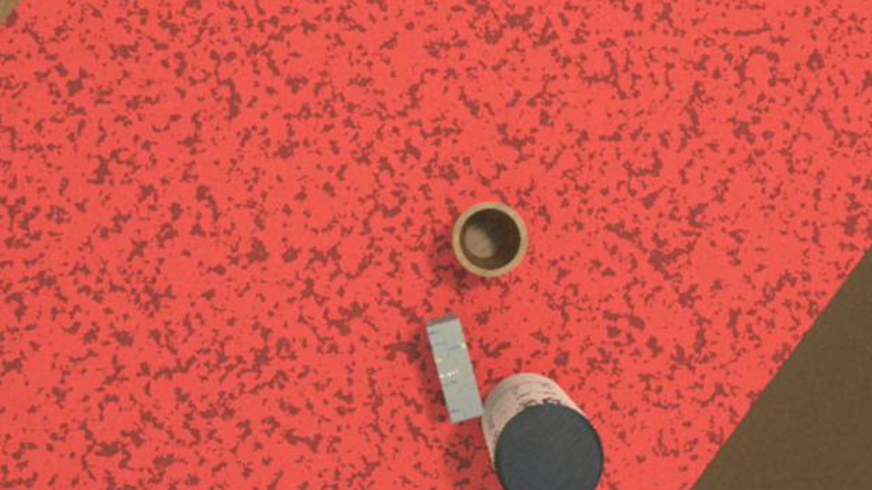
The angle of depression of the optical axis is 89 degrees.
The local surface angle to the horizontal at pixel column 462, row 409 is 0 degrees.
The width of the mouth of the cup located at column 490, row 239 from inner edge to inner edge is 46 mm.
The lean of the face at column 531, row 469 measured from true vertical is 90 degrees.
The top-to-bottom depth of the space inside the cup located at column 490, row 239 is 55 mm.
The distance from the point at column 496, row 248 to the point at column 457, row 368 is 105 mm.
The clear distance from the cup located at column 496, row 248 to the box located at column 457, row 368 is 36 mm.
